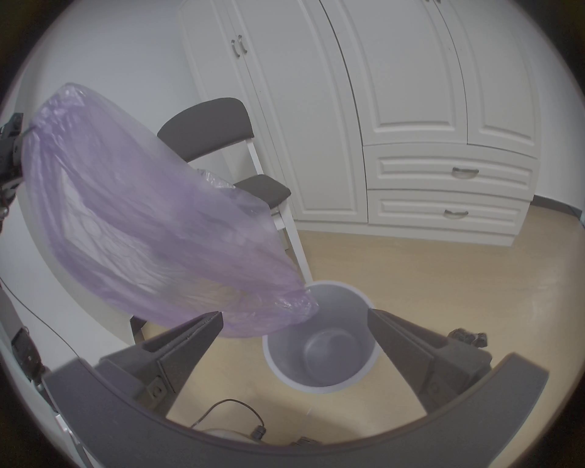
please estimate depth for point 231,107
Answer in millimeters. I'd estimate 486 mm.
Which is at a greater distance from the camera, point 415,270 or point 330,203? Point 330,203 sits farther back.
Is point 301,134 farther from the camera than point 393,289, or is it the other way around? Point 301,134 is the more distant one.
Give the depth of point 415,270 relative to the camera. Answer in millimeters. Somewhere near 528 mm.
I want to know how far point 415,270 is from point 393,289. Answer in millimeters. It comes to 137 mm.
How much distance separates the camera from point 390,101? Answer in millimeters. Maybe 378 mm.
